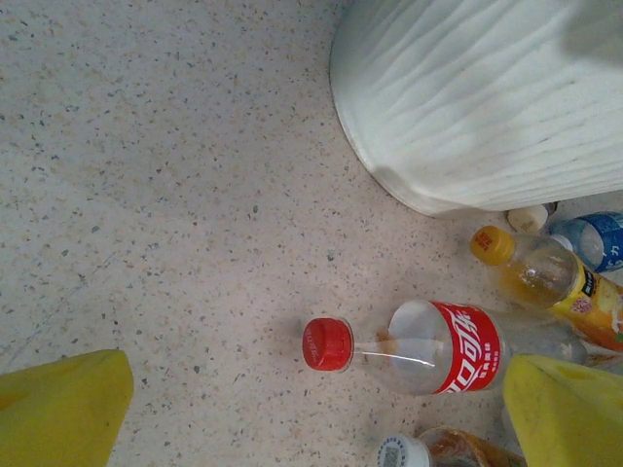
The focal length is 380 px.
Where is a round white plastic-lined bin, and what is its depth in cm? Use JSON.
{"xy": [477, 104], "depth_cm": 20.5}
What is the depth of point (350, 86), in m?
0.280
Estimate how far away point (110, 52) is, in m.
0.228
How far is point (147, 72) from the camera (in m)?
0.237
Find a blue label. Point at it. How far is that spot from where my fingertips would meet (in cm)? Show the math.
Where the fingertips would meet: at (316, 372), depth ≈ 9.3 cm
Blue label: at (606, 223), depth ≈ 36.8 cm
Forward = object depth − fingertip depth = 36.8 − 9.3 = 27.5 cm
Right of the fingertips ≈ 28.9 cm
Down from the fingertips ≈ -4.4 cm
Total distance = √(forward² + right² + down²) = √(27.5² + 28.9² + (-4.4)²) = 40.1 cm
